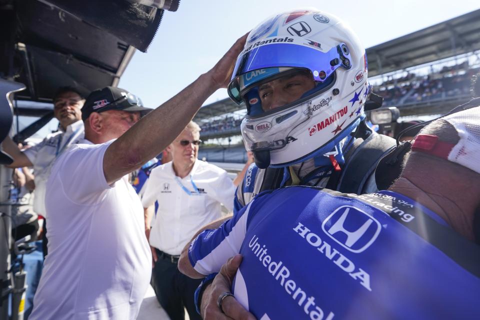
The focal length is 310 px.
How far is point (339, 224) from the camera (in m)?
0.364
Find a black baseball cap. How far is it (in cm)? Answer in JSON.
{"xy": [112, 102], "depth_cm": 93.7}
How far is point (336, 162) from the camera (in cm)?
60.2
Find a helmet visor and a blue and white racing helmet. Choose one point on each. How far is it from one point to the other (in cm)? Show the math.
Helmet visor: at (284, 60), depth ≈ 59.9 cm
Blue and white racing helmet: at (300, 87), depth ≈ 65.1 cm
Difference across the image ≈ 5.6 cm
Depth difference = 65.1 − 59.9 = 5.2 cm
Distance = √(difference across the image² + depth difference²) = √(5.6² + 5.2²) = 7.6 cm
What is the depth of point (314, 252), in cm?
36.0
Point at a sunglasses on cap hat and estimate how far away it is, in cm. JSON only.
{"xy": [121, 103], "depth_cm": 95.3}
